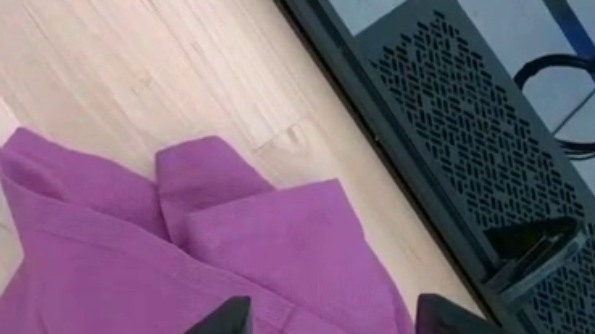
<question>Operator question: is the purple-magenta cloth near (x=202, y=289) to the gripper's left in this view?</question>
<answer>yes</answer>
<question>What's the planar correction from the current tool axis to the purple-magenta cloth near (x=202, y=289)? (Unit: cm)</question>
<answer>Go 4.9 cm to the left and 5.8 cm down.</answer>
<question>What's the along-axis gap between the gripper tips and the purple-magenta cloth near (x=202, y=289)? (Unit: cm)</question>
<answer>The purple-magenta cloth near (x=202, y=289) is 12.6 cm ahead.</answer>
